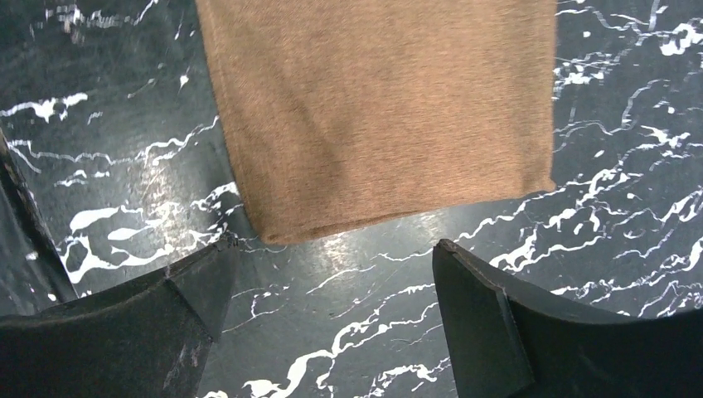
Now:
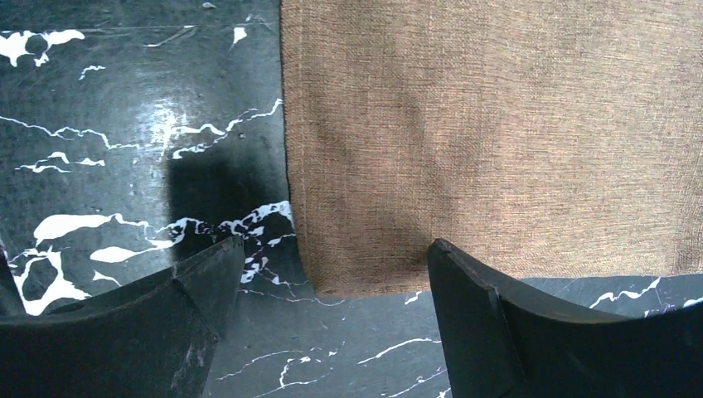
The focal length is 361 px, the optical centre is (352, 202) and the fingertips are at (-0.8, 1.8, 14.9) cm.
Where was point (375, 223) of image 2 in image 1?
[294, 187]
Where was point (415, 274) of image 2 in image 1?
[327, 216]
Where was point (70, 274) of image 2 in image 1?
[96, 250]
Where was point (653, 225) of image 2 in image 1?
[497, 162]
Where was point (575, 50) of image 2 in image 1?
[406, 54]
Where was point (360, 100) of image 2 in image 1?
[268, 110]
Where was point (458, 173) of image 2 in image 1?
[341, 145]
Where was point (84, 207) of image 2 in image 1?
[100, 204]
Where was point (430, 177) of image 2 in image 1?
[324, 150]
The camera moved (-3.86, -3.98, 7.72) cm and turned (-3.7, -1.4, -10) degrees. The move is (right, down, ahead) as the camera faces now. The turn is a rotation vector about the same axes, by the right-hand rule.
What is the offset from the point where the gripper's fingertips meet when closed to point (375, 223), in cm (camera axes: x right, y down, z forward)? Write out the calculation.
In image 1: (294, 187)
Lens distortion: small
Without the rotation = (294, 187) rotated by (3.7, 1.4, 10) degrees = (308, 155)
Shift in y = 155 - 223 = -68 px
Pixels from centre = 155 - 202 = -47 px
Depth = (focal length * move down - pixels from centre * move ahead) / shift = (361 * (-3.98) - (-47) * 7.72) / (-68) = (-1436.78 - (-362.84)) / (-68) = -1073.94 / (-68) = 15.8 cm
Right of the camera = (x - centre x) * depth / focal length = (375 - 352) * 15.8 / 361 = 1.0 cm
Down from the camera = (y - centre y) * depth / focal length = (223 - 202) * 15.8 / 361 = 0.9 cm
From the fingertips = (right, down, depth) - fingertips = (1.0, 0.9, 15.8) - (-0.8, 1.8, 14.9) = (1.8, -0.9, 0.9) cm
Is that point where the fingertips would close? maybe
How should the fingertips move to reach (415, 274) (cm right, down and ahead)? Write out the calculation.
In image 1: (327, 216)
Lens distortion: small
Without the rotation = (327, 216) rotated by (3.7, 1.4, 10) degrees = (336, 189)
Shift in y = 189 - 274 = -85 px
Pixels from centre = 189 - 202 = -13 px
Depth = (focal length * move down - pixels from centre * move ahead) / shift = (361 * (-3.98) - (-13) * 7.72) / (-85) = (-1436.78 - (-100.36)) / (-85) = -1336.42 / (-85) = 15.7 cm
Right of the camera = (x - centre x) * depth / focal length = (415 - 352) * 15.7 / 361 = 2.7 cm
Down from the camera = (y - centre y) * depth / focal length = (274 - 202) * 15.7 / 361 = 3.1 cm
From the fingertips = (right, down, depth) - fingertips = (2.7, 3.1, 15.7) - (-0.8, 1.8, 14.9) = (3.5, 1.3, 0.8) cm
Is that point where the fingertips would close? maybe
